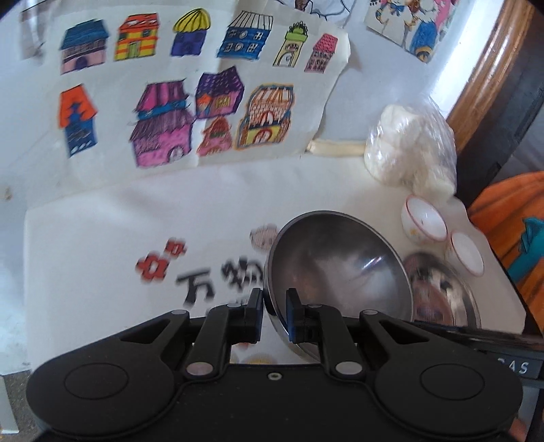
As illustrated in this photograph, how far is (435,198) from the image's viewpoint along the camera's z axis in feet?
1.307

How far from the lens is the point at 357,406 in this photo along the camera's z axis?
4.6 centimetres

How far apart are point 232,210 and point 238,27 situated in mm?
209

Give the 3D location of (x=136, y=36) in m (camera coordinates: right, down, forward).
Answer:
(-0.127, -0.182, 0.154)

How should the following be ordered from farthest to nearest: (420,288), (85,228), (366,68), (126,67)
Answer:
1. (366,68)
2. (420,288)
3. (85,228)
4. (126,67)

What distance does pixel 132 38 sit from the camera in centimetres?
15.3

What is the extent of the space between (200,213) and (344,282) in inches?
6.69

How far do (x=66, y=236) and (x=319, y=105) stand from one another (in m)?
0.382

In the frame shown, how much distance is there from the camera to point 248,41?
0.716ft

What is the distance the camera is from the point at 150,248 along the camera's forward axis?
230 mm

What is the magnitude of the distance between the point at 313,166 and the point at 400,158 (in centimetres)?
15.5

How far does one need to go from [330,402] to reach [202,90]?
29.2 centimetres

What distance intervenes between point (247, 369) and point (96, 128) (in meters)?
0.273

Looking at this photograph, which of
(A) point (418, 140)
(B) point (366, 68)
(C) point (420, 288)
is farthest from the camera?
(A) point (418, 140)

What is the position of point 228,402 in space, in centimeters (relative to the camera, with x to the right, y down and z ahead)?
(-1.0, 3.9, 4.9)

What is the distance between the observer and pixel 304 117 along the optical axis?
355 millimetres

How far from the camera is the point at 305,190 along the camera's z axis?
349 millimetres

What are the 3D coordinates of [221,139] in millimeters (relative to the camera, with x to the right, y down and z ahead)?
(-70, -124, 312)

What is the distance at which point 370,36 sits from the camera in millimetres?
274

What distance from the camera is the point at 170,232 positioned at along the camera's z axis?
24.8 centimetres

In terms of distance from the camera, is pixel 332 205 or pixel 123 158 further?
pixel 332 205

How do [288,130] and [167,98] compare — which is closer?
[167,98]
